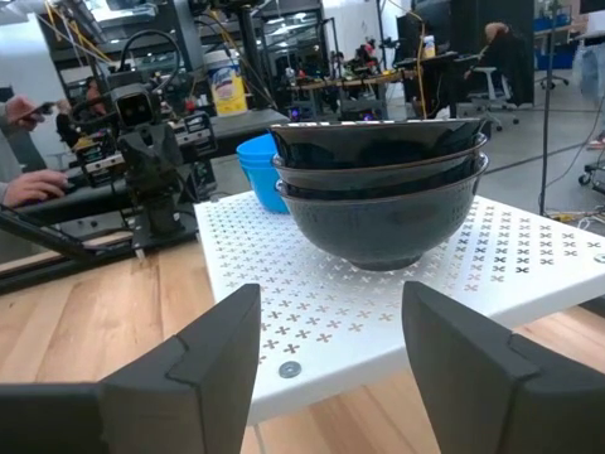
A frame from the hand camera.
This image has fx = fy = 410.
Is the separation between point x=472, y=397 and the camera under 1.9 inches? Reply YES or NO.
NO

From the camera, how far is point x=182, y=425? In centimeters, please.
5.0 centimeters

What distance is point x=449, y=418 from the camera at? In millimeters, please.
80 millimeters

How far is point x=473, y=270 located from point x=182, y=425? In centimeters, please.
20.6 centimeters

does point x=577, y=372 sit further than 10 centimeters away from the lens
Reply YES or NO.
NO

